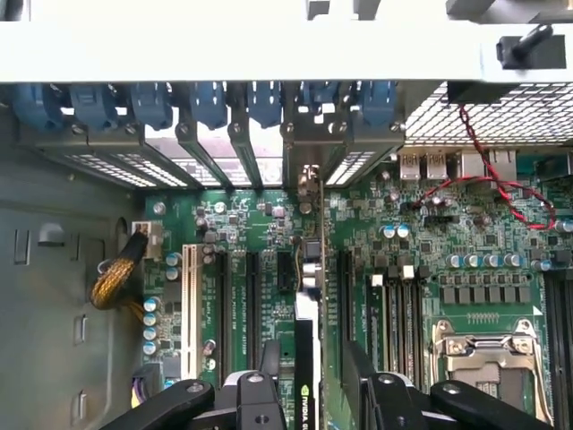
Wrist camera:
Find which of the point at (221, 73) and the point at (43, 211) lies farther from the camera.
point at (43, 211)
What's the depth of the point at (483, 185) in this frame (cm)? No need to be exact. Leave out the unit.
23
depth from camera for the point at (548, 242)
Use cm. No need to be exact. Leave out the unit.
24
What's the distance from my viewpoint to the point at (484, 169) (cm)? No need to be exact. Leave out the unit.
22
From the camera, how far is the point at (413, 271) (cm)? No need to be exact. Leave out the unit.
22
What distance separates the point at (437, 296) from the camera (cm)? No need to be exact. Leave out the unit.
24
